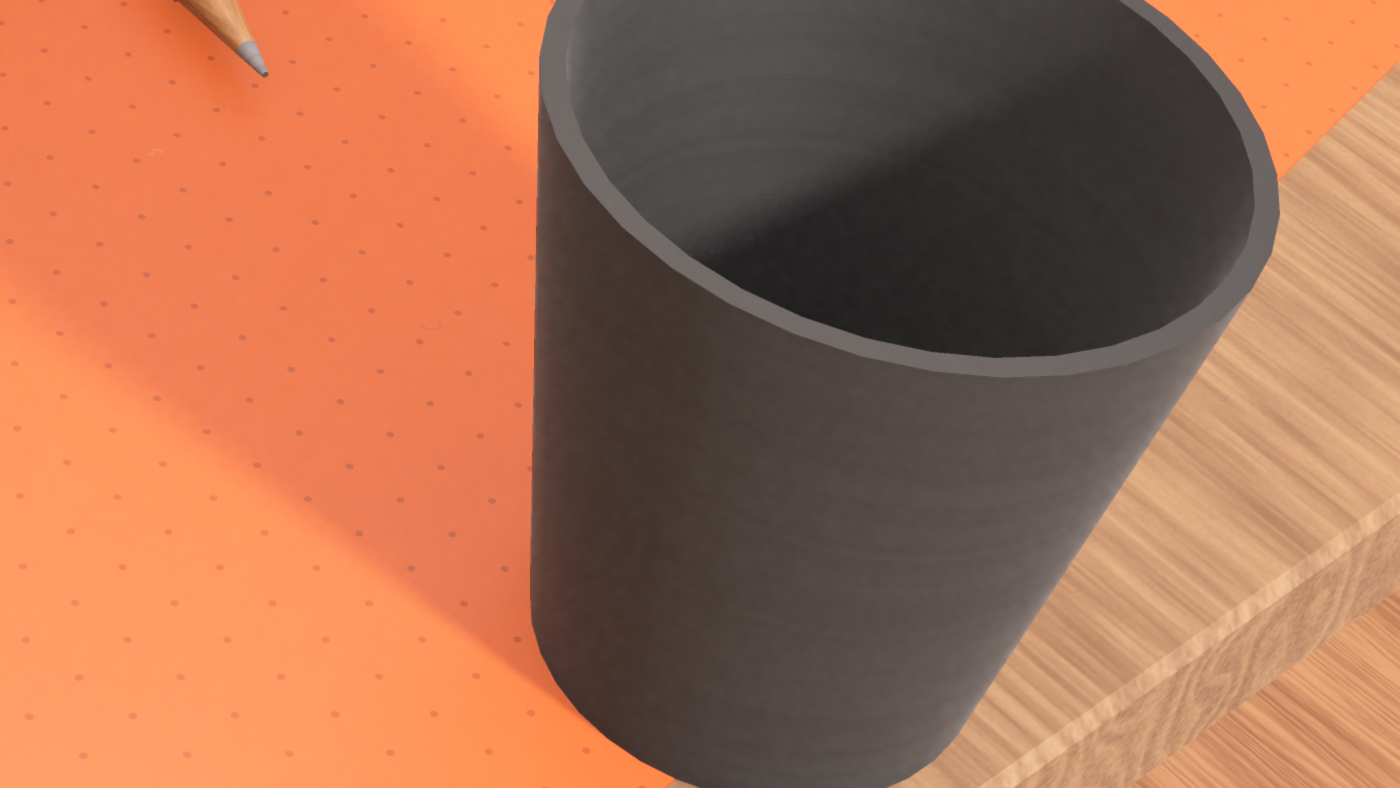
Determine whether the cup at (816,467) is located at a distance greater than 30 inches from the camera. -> no
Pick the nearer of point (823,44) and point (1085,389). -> I'd say point (1085,389).
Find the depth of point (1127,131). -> 15.7 inches or so.
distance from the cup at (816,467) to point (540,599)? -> Just about 2.7 inches.
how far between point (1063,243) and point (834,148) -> Somewhere around 1.3 inches.
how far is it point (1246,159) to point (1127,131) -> Straight line: 1.0 inches.
